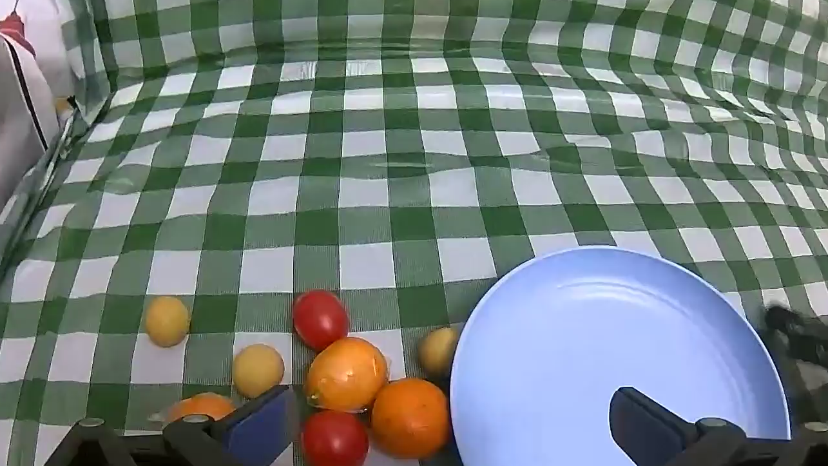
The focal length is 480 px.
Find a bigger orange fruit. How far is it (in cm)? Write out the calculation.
Position in the image: (410, 410)
Opposite edges: (410, 378), (410, 458)
Size in pixels = 458 - 378 = 80 px
Physical size ≈ 3.8 cm
Depth = focal length × physical size / size in pixels = 480 × 3.8 / 80 = 22.8 cm
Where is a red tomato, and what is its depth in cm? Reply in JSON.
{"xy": [321, 320], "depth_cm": 24.3}
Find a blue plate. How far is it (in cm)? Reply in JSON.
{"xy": [575, 326], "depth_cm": 27.1}
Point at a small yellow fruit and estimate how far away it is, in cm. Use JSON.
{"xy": [167, 320], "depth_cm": 22.4}
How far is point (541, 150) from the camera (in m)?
0.373
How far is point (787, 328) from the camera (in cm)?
26.5
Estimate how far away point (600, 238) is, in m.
0.325
